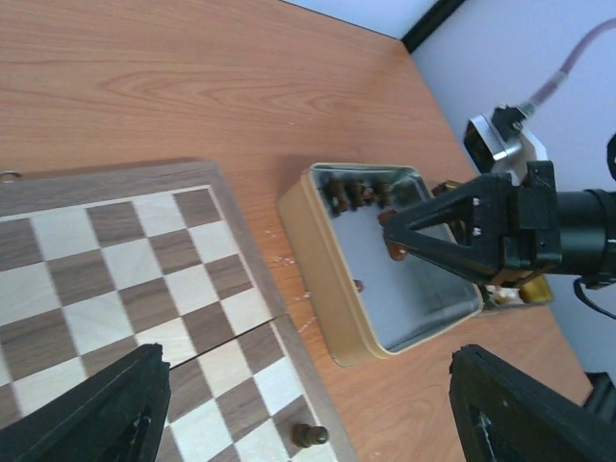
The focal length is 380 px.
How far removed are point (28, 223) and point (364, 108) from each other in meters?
0.457

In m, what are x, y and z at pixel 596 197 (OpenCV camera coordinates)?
(0.185, -0.022, 0.237)

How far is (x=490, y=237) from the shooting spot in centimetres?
24.3

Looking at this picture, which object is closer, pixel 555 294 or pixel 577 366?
pixel 577 366

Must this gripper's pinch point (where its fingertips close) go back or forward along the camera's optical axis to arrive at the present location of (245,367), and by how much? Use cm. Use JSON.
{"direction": "forward", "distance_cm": 16.5}

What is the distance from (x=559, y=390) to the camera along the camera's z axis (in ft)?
1.740

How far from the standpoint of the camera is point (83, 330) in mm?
215

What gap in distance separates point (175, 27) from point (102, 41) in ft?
0.300

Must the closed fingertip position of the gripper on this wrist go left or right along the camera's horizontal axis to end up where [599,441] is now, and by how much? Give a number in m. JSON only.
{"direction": "right", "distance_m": 0.039}

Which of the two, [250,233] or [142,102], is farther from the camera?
[142,102]

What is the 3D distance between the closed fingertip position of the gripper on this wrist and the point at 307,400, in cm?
20.2

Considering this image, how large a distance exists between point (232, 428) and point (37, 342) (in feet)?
0.406

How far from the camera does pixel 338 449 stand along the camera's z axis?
0.273 meters

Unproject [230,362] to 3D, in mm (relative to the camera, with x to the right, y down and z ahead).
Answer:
(-51, 89, 255)

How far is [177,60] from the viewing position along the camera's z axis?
0.385m

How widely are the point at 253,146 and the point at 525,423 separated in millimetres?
363

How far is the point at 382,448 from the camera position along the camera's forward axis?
32.4 cm

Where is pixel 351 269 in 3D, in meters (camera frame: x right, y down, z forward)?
(0.049, 0.039, 0.397)

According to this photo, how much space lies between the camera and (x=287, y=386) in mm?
272

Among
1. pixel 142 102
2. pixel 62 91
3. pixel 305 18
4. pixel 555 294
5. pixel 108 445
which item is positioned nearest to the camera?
pixel 108 445

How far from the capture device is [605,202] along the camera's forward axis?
231 mm

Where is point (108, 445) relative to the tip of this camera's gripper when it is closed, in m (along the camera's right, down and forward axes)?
(-0.038, 0.005, -0.026)

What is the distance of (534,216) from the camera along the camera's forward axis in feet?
0.711

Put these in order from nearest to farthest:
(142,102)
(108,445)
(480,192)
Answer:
(108,445) < (480,192) < (142,102)

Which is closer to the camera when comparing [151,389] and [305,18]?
[151,389]

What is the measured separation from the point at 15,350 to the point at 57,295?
34 millimetres

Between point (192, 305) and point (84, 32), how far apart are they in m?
0.271
